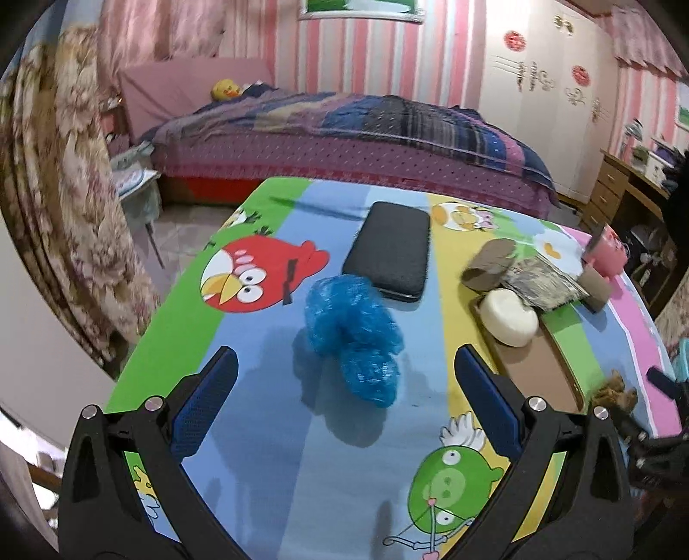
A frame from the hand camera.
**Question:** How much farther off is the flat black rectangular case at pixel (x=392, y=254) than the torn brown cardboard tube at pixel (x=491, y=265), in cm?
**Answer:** 4.2 cm

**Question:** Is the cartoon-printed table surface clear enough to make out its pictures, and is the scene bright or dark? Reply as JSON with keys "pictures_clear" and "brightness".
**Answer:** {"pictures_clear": true, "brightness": "bright"}

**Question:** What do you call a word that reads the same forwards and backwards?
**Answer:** It is called a palindrome.

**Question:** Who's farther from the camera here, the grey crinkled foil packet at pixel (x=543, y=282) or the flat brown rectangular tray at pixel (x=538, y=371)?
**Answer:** The grey crinkled foil packet

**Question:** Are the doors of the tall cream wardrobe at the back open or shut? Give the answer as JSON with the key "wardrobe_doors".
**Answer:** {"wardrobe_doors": "shut"}

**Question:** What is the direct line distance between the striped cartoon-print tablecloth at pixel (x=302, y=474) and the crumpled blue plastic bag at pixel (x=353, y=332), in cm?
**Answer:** 9.8 cm

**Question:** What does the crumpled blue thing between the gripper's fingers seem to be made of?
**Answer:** Thin plastic

